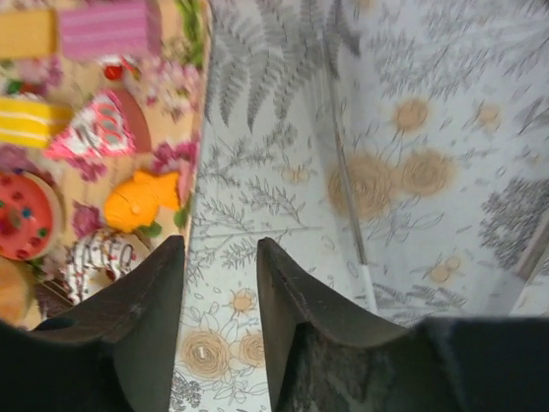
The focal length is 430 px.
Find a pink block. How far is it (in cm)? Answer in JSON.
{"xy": [111, 28], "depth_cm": 28.2}
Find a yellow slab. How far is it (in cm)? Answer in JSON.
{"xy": [25, 34], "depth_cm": 31.8}
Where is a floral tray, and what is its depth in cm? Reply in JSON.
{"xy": [170, 87], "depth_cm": 30.6}
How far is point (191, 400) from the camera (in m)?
0.337
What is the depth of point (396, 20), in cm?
26.8
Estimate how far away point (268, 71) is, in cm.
29.1
